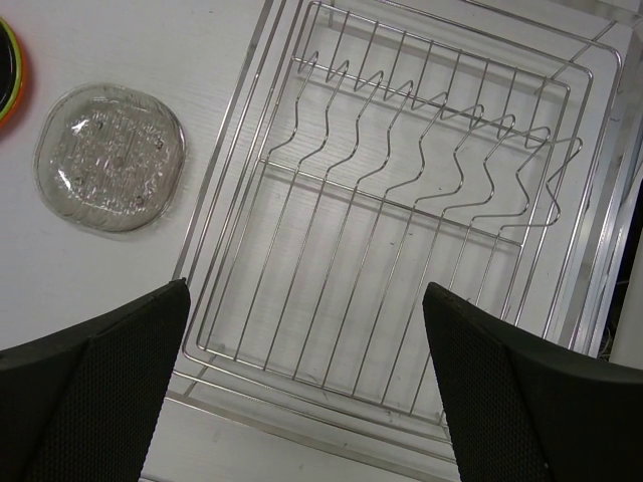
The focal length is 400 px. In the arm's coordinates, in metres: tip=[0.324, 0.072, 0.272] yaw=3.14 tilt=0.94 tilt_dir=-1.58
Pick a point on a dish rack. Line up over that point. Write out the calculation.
Dish rack: pixel (412, 146)
Going straight down, the gripper lands at: (313, 277)
Gap right in the image: about 0.103 m
Gap up in the image: about 0.138 m
Image right, in the arm's axes = (cos(yaw), sin(yaw)) = (cos(3.14), sin(3.14)) = (-1.000, 0.002)
Image up, in the arm's axes = (-sin(yaw), cos(yaw)) = (-0.002, -1.000)
Move = gap right * image right + gap up * image up = 0.103 * (-1.000, 0.002) + 0.138 * (-0.002, -1.000) = (-0.103, -0.138) m
New position = tip + move = (0.324, 0.072) + (-0.103, -0.138) = (0.221, -0.066) m
Length of the move = sqrt((-0.103)^2 + (-0.138)^2) = 0.172 m
Lined up before the move (within 0.02 m)? 0.172 >= 0.02, so no
